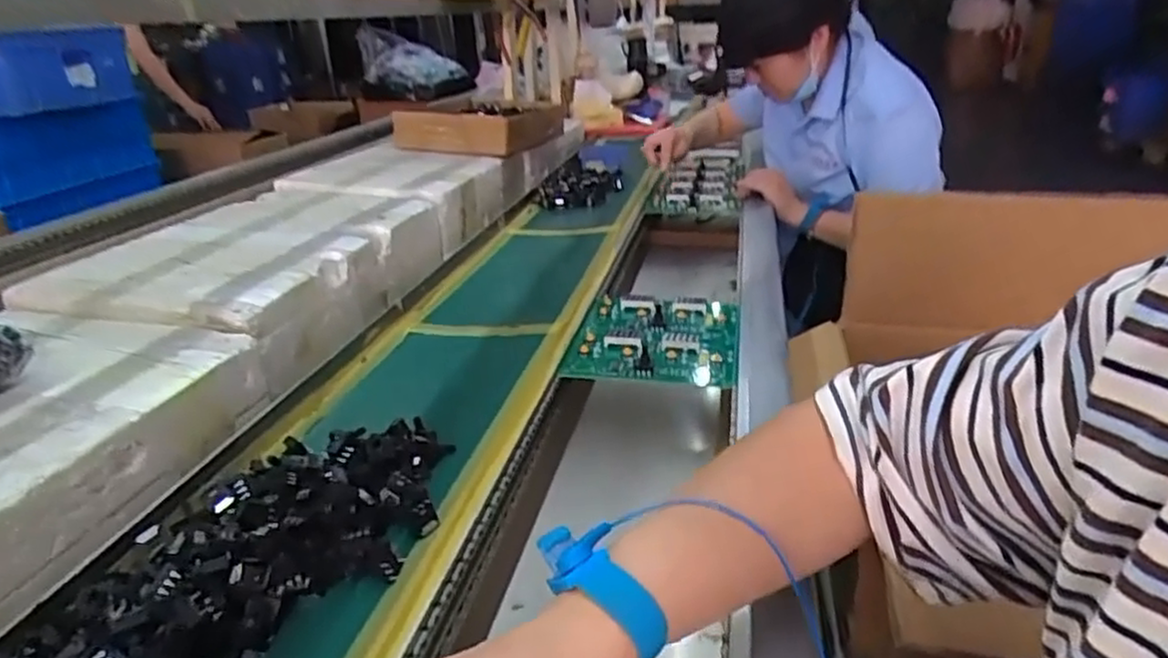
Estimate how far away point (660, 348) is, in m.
0.75
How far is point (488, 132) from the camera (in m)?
1.43
